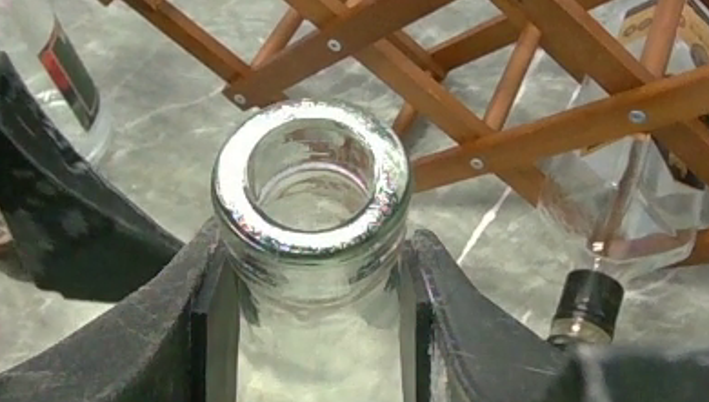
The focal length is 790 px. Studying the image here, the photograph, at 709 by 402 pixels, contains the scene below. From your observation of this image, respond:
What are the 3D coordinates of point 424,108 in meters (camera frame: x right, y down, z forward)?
(0.039, -0.051, 0.433)

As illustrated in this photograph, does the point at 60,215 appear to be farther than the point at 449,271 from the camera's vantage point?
Yes

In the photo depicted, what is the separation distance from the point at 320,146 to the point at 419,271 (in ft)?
0.090

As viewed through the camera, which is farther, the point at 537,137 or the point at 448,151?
the point at 448,151

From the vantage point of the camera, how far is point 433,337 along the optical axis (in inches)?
3.84

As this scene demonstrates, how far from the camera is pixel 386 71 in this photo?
0.418 m

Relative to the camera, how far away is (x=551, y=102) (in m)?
0.564

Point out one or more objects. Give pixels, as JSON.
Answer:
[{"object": "clear glass wine bottle", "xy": [311, 193]}]

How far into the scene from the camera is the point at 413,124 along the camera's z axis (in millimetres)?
556

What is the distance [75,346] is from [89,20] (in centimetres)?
65.1

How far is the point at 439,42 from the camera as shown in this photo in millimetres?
609

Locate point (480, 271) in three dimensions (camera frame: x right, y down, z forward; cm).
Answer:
(7.9, 4.4, 49.7)

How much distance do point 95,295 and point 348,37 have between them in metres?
0.186

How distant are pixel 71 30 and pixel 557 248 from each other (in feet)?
1.486

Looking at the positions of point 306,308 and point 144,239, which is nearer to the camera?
point 306,308

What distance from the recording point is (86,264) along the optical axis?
0.881ft

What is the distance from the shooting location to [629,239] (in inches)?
15.53

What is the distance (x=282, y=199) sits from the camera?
13.3 cm
